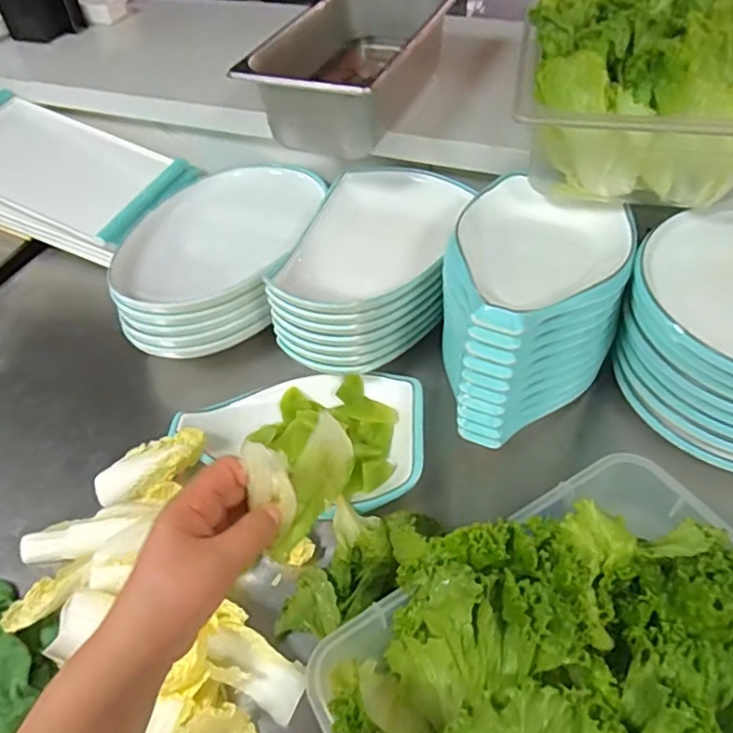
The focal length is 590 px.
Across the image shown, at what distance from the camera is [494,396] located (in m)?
0.538

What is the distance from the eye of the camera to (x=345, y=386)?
0.667 m

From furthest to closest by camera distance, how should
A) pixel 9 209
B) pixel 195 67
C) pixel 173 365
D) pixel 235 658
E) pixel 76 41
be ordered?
1. pixel 195 67
2. pixel 76 41
3. pixel 9 209
4. pixel 173 365
5. pixel 235 658

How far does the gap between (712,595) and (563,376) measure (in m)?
0.257

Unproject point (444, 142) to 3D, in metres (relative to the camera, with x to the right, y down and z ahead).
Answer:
(0.097, -0.279, 0.741)

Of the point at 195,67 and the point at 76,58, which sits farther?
the point at 195,67

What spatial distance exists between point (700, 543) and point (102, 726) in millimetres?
396

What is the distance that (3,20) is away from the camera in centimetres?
109.6

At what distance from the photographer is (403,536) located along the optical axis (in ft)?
1.335

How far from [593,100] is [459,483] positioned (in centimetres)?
41.7

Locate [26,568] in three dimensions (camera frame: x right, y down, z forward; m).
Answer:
(-0.337, 0.201, 0.571)

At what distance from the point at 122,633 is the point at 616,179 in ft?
1.922

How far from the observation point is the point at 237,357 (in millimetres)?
745

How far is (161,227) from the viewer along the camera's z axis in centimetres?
80.3

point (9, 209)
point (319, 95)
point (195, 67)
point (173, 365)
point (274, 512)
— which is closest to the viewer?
point (274, 512)

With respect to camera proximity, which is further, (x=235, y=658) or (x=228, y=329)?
(x=228, y=329)

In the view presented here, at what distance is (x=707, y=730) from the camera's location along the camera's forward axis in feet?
1.102

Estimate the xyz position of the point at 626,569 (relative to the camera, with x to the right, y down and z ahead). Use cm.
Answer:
(18.1, 14.2, 41.3)

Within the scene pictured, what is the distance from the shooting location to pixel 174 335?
2.305ft

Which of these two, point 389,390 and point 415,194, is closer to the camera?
point 389,390

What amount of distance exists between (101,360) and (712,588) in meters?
0.783

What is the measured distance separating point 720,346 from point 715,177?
0.166 m

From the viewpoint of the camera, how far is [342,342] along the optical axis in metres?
0.616
